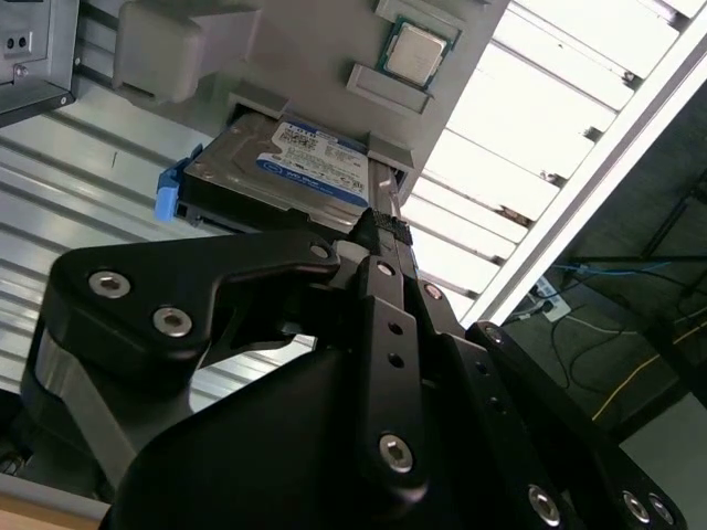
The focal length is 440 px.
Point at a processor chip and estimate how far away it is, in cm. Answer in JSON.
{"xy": [413, 57], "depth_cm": 28.0}
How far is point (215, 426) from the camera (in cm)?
6.3
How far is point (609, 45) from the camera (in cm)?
28.8
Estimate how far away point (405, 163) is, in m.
0.292
